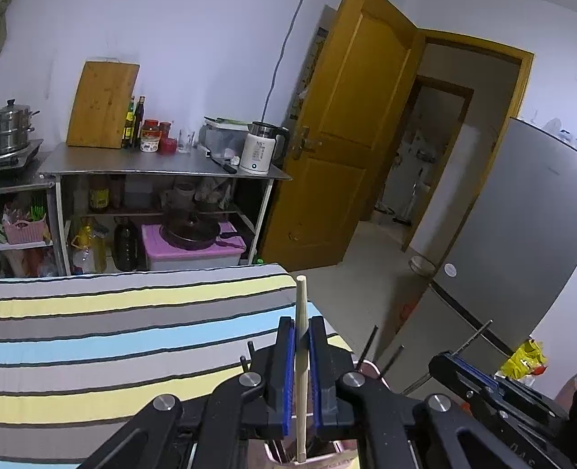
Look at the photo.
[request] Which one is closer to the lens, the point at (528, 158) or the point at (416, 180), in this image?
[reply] the point at (528, 158)
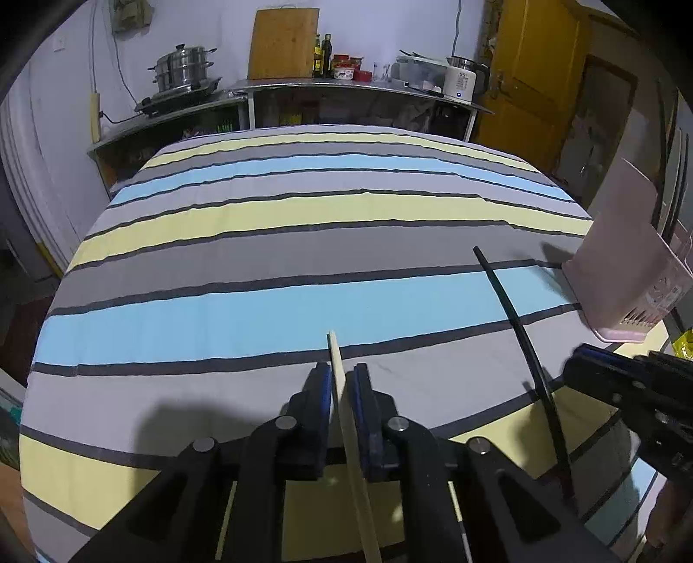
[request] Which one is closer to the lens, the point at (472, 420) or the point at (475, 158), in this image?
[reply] the point at (472, 420)
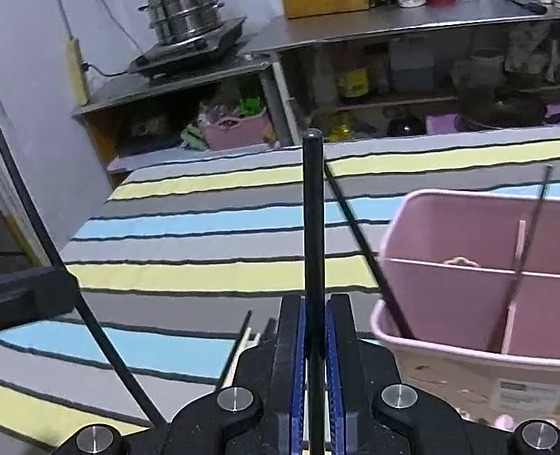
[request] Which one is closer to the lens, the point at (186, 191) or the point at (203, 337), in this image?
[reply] the point at (203, 337)
